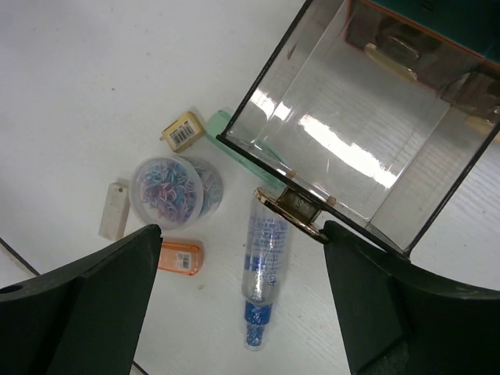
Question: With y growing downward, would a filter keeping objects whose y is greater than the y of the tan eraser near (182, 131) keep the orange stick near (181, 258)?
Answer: yes

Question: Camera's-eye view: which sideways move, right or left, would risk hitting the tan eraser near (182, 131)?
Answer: left

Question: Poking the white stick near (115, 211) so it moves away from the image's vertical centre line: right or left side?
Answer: right

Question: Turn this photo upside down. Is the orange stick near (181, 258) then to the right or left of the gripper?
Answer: right

